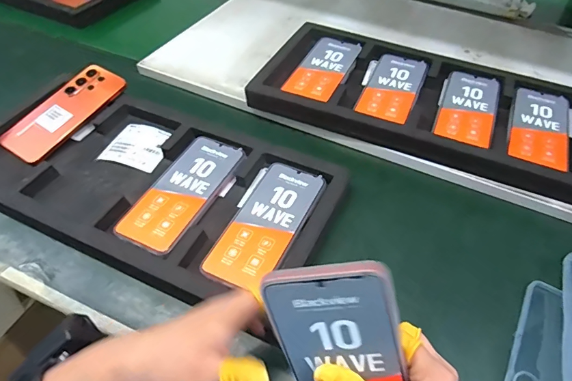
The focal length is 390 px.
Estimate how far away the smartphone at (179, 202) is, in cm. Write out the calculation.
Edges: (224, 143), (137, 245)
Physical size across the view ~ 16.6 cm
Size in the image = sqrt((224 - 137)**2 + (245 - 143)**2) = 134 px
Distance = focal length * physical size / size in the image = 390 * 16.6 / 134 = 48.3 cm
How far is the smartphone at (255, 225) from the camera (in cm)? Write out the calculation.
Edges: (304, 171), (225, 284)
Physical size across the view ~ 16.1 cm
Size in the image = sqrt((304 - 225)**2 + (284 - 171)**2) = 138 px
Distance = focal length * physical size / size in the image = 390 * 16.1 / 138 = 45.5 cm
